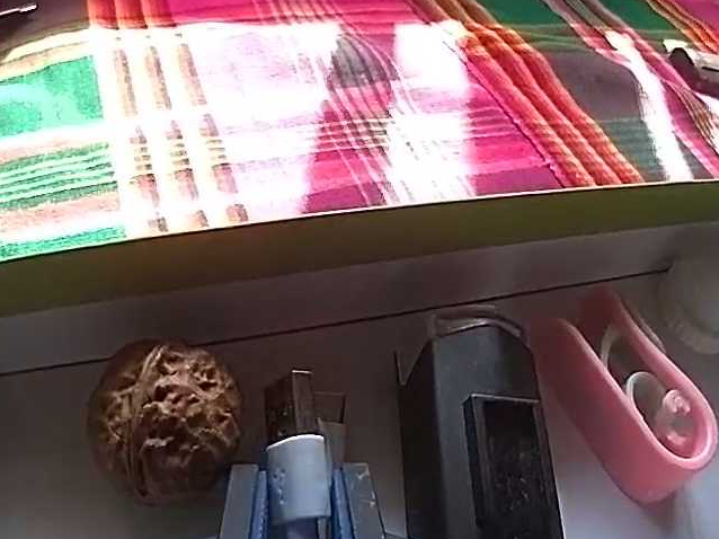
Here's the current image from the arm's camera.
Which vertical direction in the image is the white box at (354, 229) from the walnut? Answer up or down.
Up
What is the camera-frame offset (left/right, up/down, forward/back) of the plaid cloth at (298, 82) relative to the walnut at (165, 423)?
2.2 cm to the right / 9.1 cm up / 9.9 cm forward
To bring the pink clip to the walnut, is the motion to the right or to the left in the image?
Left
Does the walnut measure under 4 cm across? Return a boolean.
True
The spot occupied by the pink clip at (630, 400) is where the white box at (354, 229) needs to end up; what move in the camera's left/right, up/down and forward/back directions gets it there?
5.7 cm to the right / 3.4 cm down / 0.2 cm back
